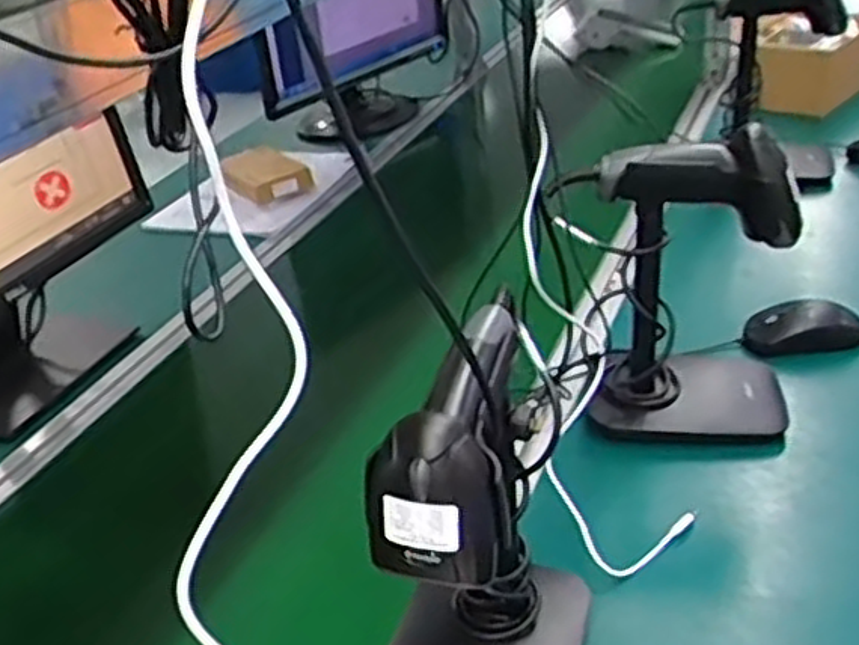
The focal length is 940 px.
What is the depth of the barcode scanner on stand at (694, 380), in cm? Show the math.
Edges: (747, 122), (733, 444)
Actual size ≈ 25.5 cm
Apparent size = √((747 - 733)² + (444 - 122)²) = 322 px
Depth = focal length · actual size / apparent size = 940 · 25.5 / 322 = 74.4 cm
